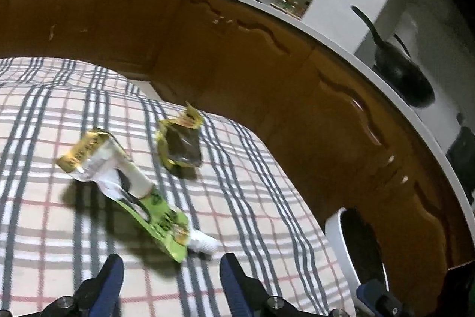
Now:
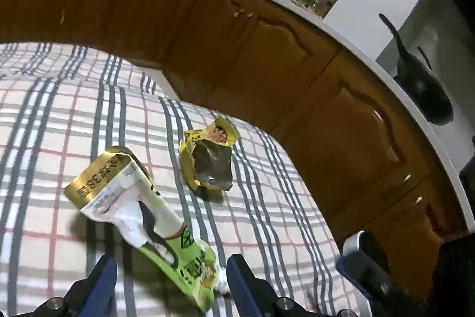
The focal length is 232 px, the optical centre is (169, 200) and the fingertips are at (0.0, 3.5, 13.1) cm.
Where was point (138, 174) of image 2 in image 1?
[115, 147]
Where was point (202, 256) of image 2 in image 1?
[173, 215]
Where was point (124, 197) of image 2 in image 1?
[105, 166]
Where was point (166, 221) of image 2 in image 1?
[139, 183]
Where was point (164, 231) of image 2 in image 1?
[138, 192]
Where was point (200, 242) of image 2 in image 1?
[173, 207]
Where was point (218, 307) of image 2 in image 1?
[194, 267]
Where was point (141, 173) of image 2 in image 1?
[118, 146]
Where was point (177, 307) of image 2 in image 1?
[154, 264]
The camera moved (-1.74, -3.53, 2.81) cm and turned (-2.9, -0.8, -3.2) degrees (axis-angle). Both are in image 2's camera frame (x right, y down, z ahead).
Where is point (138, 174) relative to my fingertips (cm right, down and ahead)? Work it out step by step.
Match in image 1: (115, 147)
Lens distortion: small
Corrected for the turn = (115, 147) rotated by (2.9, 0.8, 3.2) degrees = (121, 132)
Shift in y = 132 - 174 = -42 px
Pixels from centre = 132 - 200 = -68 px
Depth = (focal length * move down - pixels from centre * move ahead) / shift = (232 * (-3.53) - (-68) * 2.81) / (-42) = (-818.96 - (-191.08)) / (-42) = -627.88 / (-42) = 14.9 cm
Right of the camera = (x - centre x) * depth / focal length = (138 - 169) * 14.9 / 232 = -2.0 cm
Down from the camera = (y - centre y) * depth / focal length = (174 - 200) * 14.9 / 232 = -1.7 cm
Offset = (right, down, depth) - fingertips = (-2.0, -1.7, 14.9) - (0.0, 3.5, 13.1) = (-2.0, -5.2, 1.8) cm
Would the fingertips close on that exact spot? no
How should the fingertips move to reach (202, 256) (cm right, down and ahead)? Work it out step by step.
Match in image 1: (173, 215)
Lens distortion: small
Corrected for the turn = (173, 215) rotated by (2.9, 0.8, 3.2) degrees = (176, 204)
Shift in y = 204 - 256 = -52 px
Pixels from centre = 204 - 200 = 4 px
Depth = (focal length * move down - pixels from centre * move ahead) / shift = (232 * (-3.53) - 4 * 2.81) / (-52) = (-818.96 - 11.24) / (-52) = -830.2 / (-52) = 16.0 cm
Right of the camera: about 2.4 cm
Down from the camera: about 4.0 cm
Offset = (right, down, depth) - fingertips = (2.4, 4.0, 16.0) - (0.0, 3.5, 13.1) = (2.4, 0.5, 2.9) cm
Would the fingertips close on that exact spot? no
